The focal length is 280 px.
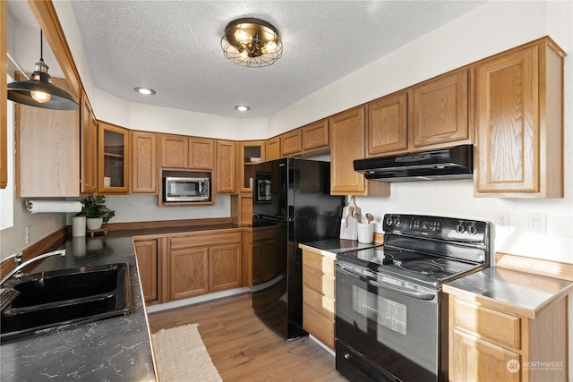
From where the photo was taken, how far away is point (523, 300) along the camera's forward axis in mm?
1220

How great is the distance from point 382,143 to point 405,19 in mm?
818

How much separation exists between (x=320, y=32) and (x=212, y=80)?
1.21 metres

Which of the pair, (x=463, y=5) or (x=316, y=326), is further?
(x=316, y=326)

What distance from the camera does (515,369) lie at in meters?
1.18

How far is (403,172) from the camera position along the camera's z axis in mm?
1974

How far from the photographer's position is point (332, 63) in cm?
230

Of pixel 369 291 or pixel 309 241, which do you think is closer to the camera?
pixel 369 291

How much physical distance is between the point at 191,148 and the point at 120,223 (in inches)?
50.3

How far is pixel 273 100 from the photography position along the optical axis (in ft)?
10.5

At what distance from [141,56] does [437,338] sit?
277cm

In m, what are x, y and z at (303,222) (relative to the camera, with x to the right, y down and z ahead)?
(0.16, 0.29, 2.58)

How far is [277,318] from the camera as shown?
2676mm

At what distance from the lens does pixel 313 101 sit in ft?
9.62

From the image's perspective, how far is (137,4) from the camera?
1.59 m

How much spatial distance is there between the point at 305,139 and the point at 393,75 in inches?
44.8

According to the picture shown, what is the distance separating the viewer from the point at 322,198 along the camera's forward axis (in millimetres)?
2697

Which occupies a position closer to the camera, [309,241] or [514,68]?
[514,68]

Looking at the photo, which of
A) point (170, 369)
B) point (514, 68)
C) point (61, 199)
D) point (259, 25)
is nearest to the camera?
point (514, 68)

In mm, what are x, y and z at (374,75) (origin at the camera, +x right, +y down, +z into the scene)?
(721, -944, 2252)

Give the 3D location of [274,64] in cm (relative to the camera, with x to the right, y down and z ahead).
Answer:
(-10, -106, 232)

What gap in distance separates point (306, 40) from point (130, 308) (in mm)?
1917

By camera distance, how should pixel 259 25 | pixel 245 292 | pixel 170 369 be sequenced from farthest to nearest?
pixel 245 292, pixel 170 369, pixel 259 25
